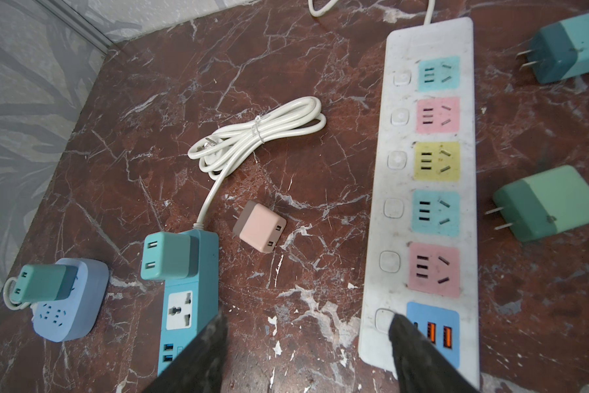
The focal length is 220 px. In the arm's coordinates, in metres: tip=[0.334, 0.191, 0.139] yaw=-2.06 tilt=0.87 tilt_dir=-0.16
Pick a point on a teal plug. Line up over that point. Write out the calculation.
Teal plug: pixel (44, 283)
Where the gripper would land: (353, 300)
Offset right in the picture ≈ -0.382 m
Offset up in the picture ≈ 0.017 m
Picture right, in the arm's axes = (cos(yaw), sin(yaw)) = (cos(-2.06), sin(-2.06)) = (-0.470, -0.883)
Picture up, in the arm's axes = (-sin(yaw), cos(yaw)) = (0.883, -0.470)
Move = offset right × picture right + offset up × picture up = -0.382 × (-0.470, -0.883) + 0.017 × (0.883, -0.470) = (0.195, 0.329) m
New position = tip + move = (0.334, 0.191) + (0.195, 0.329) = (0.529, 0.520) m
Distance to move = √(0.195² + 0.329²) = 0.382 m
Lined up already (within 0.02 m)? 0.382 ≥ 0.02, so no
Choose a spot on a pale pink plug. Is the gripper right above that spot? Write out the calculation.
Pale pink plug: pixel (260, 225)
Where the gripper would land: (353, 300)
Offset right in the picture ≈ -0.089 m
Offset up in the picture ≈ 0.069 m
Picture right, in the arm's axes = (cos(yaw), sin(yaw)) = (cos(-2.06), sin(-2.06)) = (-0.470, -0.883)
Picture up, in the arm's axes = (-sin(yaw), cos(yaw)) = (0.883, -0.470)
Move = offset right × picture right + offset up × picture up = -0.089 × (-0.470, -0.883) + 0.069 × (0.883, -0.470) = (0.103, 0.046) m
New position = tip + move = (0.334, 0.191) + (0.103, 0.046) = (0.437, 0.237) m
Distance to move = √(0.103² + 0.046²) = 0.113 m
Lined up (within 0.02 m)? 0.113 ≥ 0.02, so no
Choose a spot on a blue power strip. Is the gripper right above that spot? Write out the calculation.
Blue power strip: pixel (191, 293)
Where the gripper would land: (353, 300)
Offset right in the picture ≈ -0.168 m
Offset up in the picture ≈ 0.006 m
Picture right, in the arm's axes = (cos(yaw), sin(yaw)) = (cos(-2.06), sin(-2.06)) = (-0.470, -0.883)
Picture up, in the arm's axes = (-sin(yaw), cos(yaw)) = (0.883, -0.470)
Move = offset right × picture right + offset up × picture up = -0.168 × (-0.470, -0.883) + 0.006 × (0.883, -0.470) = (0.084, 0.146) m
New position = tip + move = (0.334, 0.191) + (0.084, 0.146) = (0.418, 0.337) m
Distance to move = √(0.084² + 0.146²) = 0.168 m
Lined up (within 0.02 m)? 0.168 ≥ 0.02, so no
